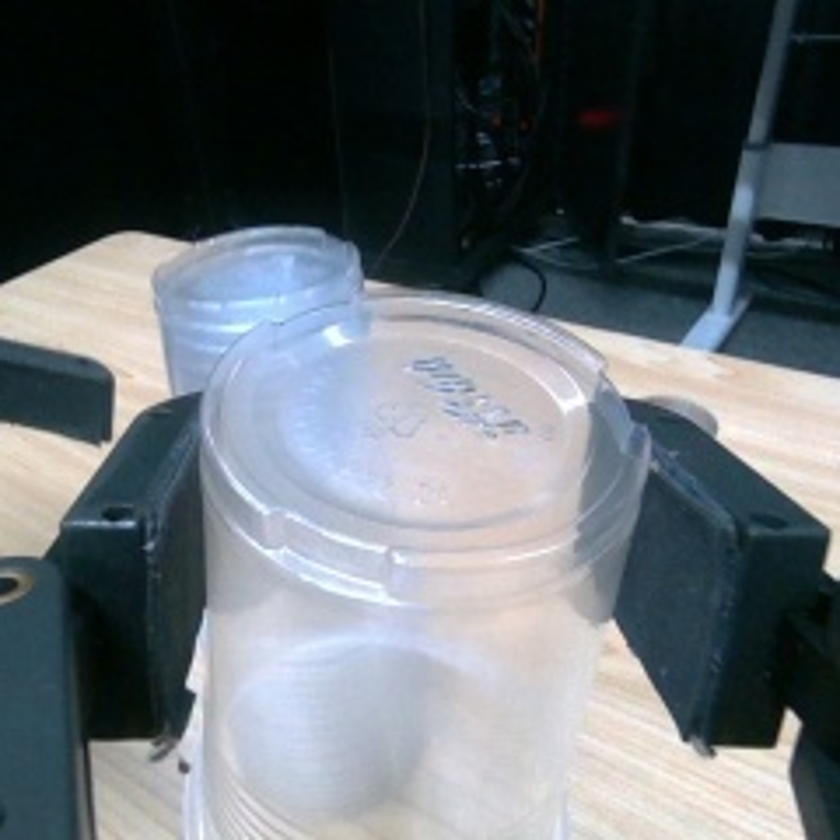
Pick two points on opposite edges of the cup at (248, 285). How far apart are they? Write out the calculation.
Real size: about 4.8 cm
Edges: (163, 338), (330, 235)
Apparent size = sqrt((330 - 163)^2 + (338 - 235)^2) = 196 px
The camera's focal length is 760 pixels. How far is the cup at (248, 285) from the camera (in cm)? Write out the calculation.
Distance = focal length * real size / apparent size = 760 * 4.8 / 196 = 18.6 cm
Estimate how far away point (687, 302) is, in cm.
182.2
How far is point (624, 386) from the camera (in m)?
0.451
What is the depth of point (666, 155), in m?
2.009
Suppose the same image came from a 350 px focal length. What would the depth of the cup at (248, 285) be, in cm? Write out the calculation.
Distance = focal length * real size / apparent size = 350 * 4.8 / 196 = 8.6 cm
